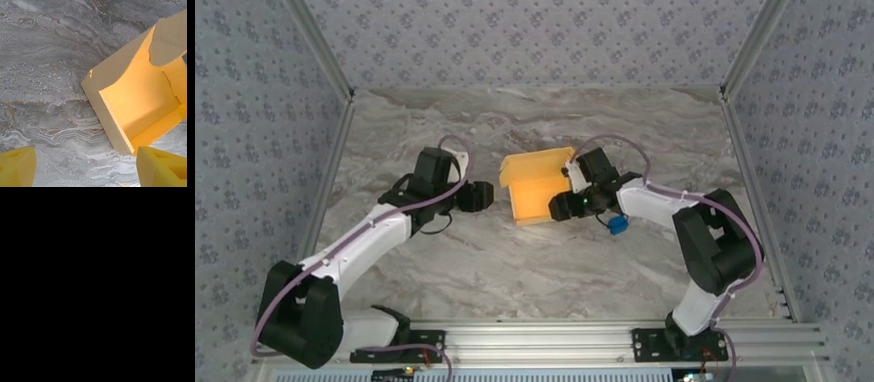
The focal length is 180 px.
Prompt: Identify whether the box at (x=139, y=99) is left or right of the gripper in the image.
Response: right

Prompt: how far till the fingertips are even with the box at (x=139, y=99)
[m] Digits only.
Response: 0.163

